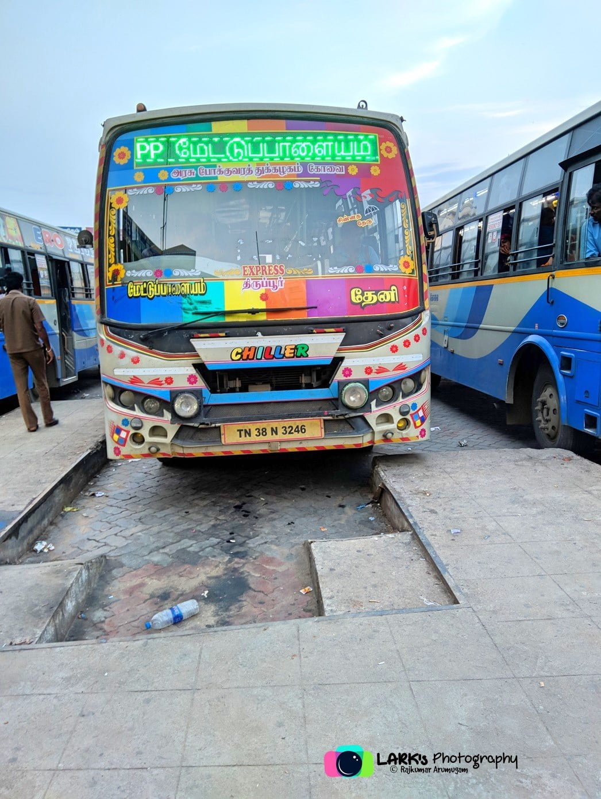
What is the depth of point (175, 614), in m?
3.693
